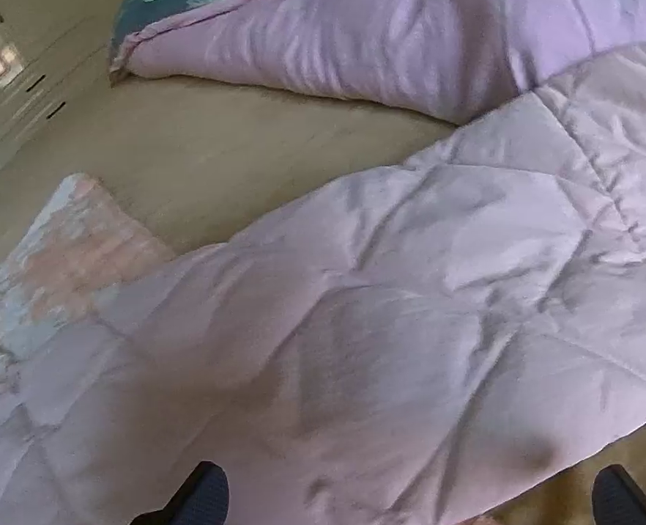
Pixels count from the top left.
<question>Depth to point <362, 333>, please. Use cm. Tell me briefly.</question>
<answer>Roughly 14.4 cm from the viewpoint.</answer>
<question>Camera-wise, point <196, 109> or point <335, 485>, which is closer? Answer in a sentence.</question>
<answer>Point <335, 485> is closest.</answer>
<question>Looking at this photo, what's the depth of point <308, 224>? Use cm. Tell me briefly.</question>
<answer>Depth: 19.2 cm.</answer>
